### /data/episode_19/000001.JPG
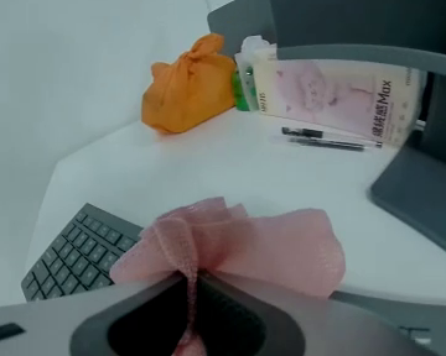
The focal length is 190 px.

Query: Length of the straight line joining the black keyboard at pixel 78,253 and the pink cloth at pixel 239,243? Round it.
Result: around 0.16 meters
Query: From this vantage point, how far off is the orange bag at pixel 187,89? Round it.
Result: around 0.38 meters
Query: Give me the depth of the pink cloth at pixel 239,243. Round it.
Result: around 0.12 meters
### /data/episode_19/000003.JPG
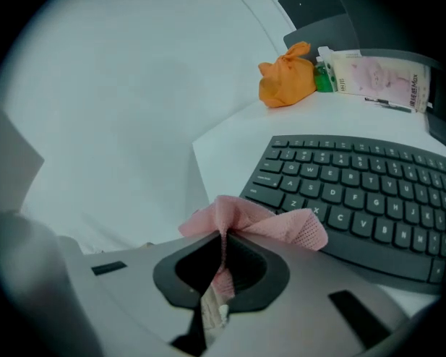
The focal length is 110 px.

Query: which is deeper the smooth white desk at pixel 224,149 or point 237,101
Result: point 237,101
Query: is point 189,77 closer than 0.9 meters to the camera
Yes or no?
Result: yes
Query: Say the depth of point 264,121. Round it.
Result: around 0.27 meters
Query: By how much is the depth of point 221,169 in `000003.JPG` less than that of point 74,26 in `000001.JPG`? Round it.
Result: 0.18 meters
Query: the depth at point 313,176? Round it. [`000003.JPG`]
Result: around 0.08 meters
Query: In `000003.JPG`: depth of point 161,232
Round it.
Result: around 0.75 meters
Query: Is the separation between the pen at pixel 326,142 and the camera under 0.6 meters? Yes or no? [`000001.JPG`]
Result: yes
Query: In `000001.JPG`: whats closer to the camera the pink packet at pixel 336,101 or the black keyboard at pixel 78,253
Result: the black keyboard
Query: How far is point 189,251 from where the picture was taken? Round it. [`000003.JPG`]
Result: around 0.07 meters
